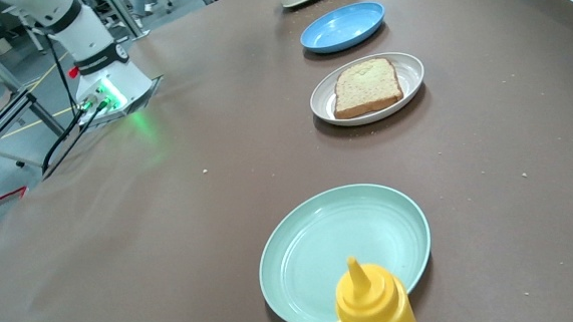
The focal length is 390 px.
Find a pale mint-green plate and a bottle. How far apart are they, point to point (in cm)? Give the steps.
Pale mint-green plate: pixel (371, 223), depth ≈ 47.1 cm
Bottle: pixel (373, 305), depth ≈ 23.0 cm
Gap in the image plane ≈ 4.9 cm
Depth gap = 47.1 − 23.0 = 24.1 cm
Distance = √(gap in the image plane² + depth gap²) = √(4.9² + 24.1²) = 24.6 cm
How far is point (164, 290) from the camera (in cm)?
52.6
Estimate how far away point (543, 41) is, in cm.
61.5
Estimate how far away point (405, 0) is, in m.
0.92
